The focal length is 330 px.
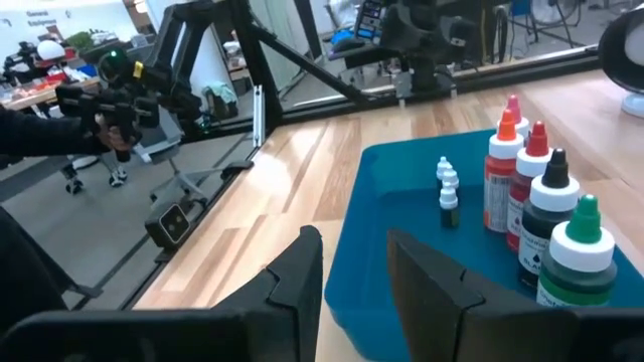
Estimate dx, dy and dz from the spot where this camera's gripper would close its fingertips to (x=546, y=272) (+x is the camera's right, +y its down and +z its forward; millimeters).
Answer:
(122, 35, 82)

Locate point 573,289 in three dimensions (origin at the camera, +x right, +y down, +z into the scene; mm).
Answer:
(139, 59, 179)

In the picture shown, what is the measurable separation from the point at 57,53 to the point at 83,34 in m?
0.661

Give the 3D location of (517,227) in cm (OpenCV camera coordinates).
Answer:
(17.0, 4.0, 28.4)

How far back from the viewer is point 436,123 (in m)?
0.600

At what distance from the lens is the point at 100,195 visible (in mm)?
3111

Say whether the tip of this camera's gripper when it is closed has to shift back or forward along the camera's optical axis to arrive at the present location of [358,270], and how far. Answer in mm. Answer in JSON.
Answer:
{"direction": "forward", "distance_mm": 196}

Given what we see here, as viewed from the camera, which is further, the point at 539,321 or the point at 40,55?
the point at 40,55

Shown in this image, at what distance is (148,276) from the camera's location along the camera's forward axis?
1.343ft

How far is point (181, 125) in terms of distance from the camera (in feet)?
2.848

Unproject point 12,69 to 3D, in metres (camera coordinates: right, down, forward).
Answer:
(-2.845, -1.032, 2.962)

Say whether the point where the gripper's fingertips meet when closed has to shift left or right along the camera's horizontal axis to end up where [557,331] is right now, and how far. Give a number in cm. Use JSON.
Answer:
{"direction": "right", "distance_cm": 1.7}

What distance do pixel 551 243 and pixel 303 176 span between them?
39.9 cm

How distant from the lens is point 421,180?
16.66 inches

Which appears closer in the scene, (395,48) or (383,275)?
(383,275)

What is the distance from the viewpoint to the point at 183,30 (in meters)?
0.741

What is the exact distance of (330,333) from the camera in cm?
27.9

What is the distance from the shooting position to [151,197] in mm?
2723

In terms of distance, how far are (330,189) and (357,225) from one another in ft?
0.542

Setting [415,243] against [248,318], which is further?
[415,243]

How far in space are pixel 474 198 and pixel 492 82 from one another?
412mm

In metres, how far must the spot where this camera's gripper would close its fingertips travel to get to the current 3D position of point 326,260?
0.257

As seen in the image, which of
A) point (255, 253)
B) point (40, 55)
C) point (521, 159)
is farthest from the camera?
point (40, 55)

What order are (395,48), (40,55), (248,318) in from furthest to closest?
(40,55)
(395,48)
(248,318)

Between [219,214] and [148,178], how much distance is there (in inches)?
121.96

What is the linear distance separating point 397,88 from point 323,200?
0.390 m

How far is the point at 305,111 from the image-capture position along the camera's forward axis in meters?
0.818
